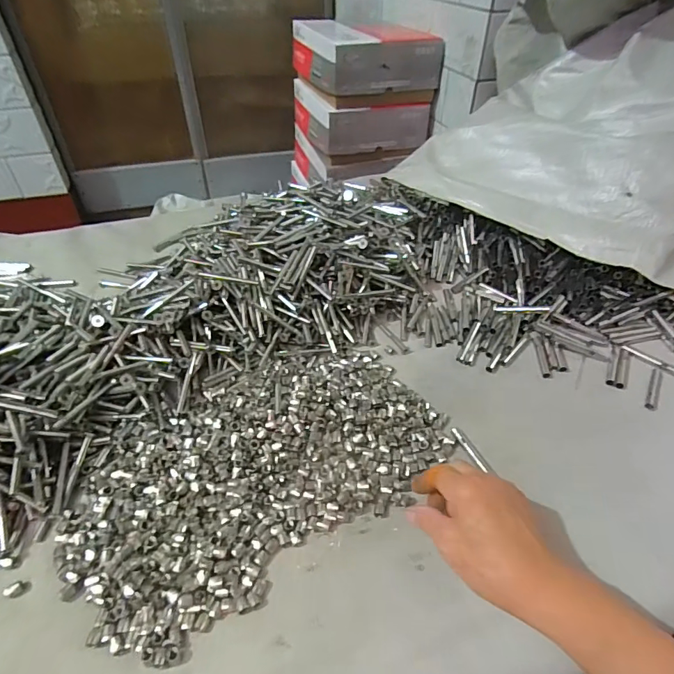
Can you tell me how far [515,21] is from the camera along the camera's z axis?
2.771 ft

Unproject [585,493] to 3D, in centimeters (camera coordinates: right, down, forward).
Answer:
(22.9, 14.4, 41.0)

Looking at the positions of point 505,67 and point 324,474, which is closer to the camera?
point 324,474

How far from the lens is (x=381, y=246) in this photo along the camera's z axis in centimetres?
63.6

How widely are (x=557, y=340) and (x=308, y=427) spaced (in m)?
0.331

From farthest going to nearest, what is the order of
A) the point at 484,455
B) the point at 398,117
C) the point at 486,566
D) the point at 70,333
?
the point at 398,117 > the point at 70,333 > the point at 484,455 > the point at 486,566

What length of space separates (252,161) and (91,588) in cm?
152.1

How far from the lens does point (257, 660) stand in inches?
13.11

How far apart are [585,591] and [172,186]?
1665mm

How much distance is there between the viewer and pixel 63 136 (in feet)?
4.639

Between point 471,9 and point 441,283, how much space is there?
0.729 m

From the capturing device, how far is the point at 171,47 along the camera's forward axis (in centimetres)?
134.0

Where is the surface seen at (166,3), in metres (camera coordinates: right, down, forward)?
(-0.483, -0.947, 1.256)

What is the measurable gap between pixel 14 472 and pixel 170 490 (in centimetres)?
13.8

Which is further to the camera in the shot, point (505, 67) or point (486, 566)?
point (505, 67)

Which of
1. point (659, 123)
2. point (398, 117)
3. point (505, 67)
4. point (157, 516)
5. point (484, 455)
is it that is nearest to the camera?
point (157, 516)

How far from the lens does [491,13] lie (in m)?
0.930

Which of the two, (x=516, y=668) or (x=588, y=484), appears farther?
(x=588, y=484)

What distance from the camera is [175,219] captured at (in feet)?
2.720

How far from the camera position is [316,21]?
4.454ft

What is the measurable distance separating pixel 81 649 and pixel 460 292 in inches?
22.25

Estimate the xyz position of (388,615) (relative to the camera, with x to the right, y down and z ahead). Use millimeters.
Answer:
(41, 222, 355)

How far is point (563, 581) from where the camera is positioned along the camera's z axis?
0.290 m
